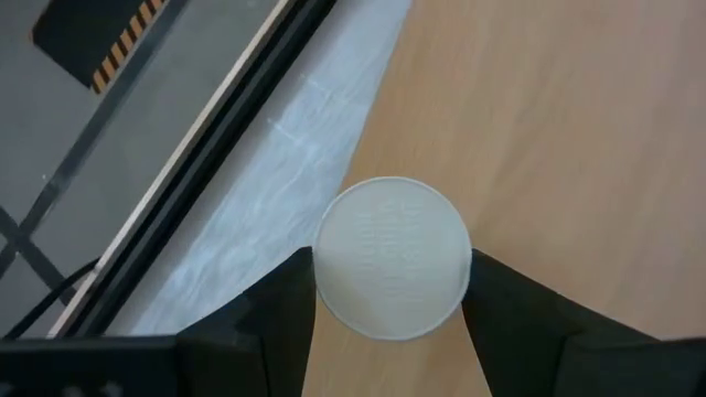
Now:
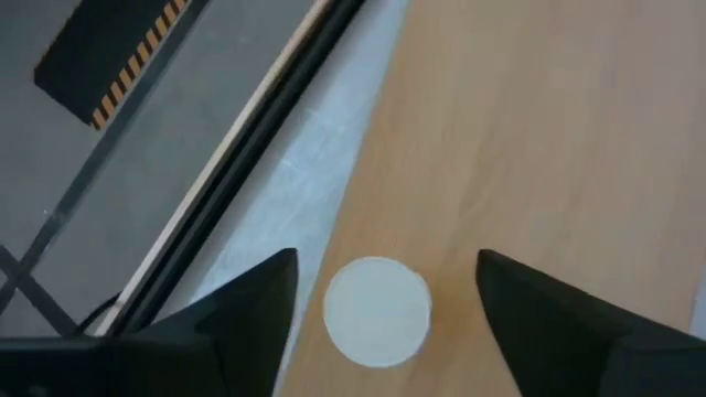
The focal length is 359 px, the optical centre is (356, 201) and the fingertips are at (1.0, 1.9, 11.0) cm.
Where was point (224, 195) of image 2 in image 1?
[210, 160]
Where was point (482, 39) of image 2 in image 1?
out of view
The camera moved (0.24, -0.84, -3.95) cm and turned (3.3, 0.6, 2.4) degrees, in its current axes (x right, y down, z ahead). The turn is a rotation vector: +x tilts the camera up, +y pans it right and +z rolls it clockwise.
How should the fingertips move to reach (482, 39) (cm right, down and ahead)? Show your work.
Match in image 1: out of view, so can't triangulate
Depth ≈ 22.9 cm
Right of the camera ≈ 8.1 cm
Down from the camera ≈ -10.5 cm
Offset = (right, down, depth) − fingertips = (8.1, -10.5, 22.9) − (1.0, 1.9, 11.0) = (7.1, -12.4, 11.9) cm
Between the fingers? no
